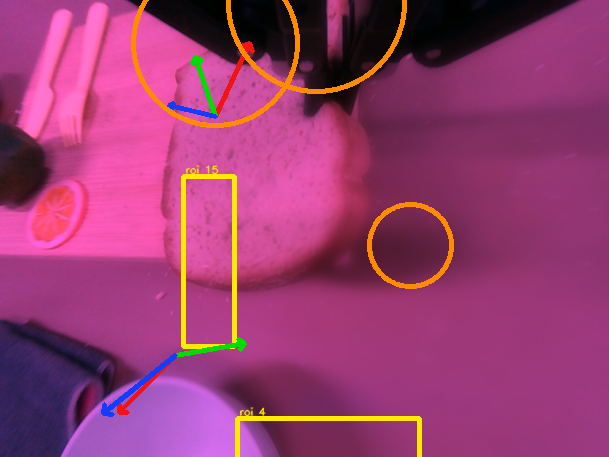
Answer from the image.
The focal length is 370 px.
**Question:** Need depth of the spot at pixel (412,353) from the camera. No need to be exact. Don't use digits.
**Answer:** One hundred ninety-three millimetres

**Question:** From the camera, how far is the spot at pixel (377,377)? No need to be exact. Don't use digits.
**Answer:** One hundred ninety-five millimetres

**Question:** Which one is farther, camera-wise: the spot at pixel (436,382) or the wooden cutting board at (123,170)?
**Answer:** The wooden cutting board at (123,170)

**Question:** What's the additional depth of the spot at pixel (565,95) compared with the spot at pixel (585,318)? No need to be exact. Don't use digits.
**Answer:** Thirty-five millimetres

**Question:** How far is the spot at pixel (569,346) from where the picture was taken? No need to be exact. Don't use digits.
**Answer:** One hundred seventy-three millimetres

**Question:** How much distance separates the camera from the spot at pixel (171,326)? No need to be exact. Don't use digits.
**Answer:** Two hundred forty-three millimetres

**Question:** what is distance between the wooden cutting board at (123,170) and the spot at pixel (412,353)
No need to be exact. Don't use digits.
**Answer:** Two hundred forty millimetres

